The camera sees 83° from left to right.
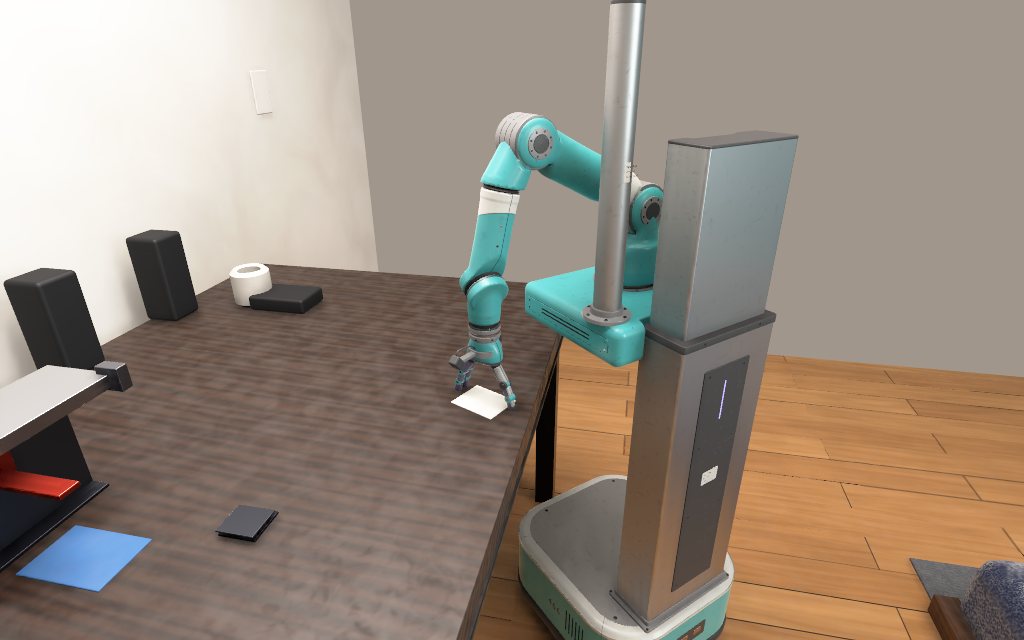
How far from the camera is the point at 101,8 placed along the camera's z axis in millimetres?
1380

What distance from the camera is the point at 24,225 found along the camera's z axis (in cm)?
124.7

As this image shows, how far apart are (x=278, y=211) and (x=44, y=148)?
2.865ft

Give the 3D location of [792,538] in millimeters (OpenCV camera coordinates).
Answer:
(879, 685, 1804)

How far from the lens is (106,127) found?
4.655ft

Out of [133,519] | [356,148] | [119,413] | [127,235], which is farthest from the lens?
[356,148]

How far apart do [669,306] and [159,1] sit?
1.57m

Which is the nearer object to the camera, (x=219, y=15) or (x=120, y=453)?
(x=120, y=453)

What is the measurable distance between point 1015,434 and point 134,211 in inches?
125.41

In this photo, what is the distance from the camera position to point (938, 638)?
1.49 meters

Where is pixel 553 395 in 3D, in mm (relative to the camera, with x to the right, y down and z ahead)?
(127, 232, 1767)

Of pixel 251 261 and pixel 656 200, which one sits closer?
pixel 656 200

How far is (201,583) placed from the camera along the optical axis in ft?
2.44

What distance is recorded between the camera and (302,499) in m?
0.89

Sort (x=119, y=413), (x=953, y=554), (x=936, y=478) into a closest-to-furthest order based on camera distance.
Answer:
(x=119, y=413) < (x=953, y=554) < (x=936, y=478)

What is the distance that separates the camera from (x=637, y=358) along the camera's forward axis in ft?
3.44

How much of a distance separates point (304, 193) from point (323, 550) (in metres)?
1.80

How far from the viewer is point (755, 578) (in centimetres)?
166.7

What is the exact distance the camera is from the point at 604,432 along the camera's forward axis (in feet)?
7.60

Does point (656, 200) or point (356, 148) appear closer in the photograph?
point (656, 200)

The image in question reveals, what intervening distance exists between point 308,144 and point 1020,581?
2.58 metres

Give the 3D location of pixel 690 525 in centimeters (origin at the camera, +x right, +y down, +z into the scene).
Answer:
(37.0, 42.6, 119.4)

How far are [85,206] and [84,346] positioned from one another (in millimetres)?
379
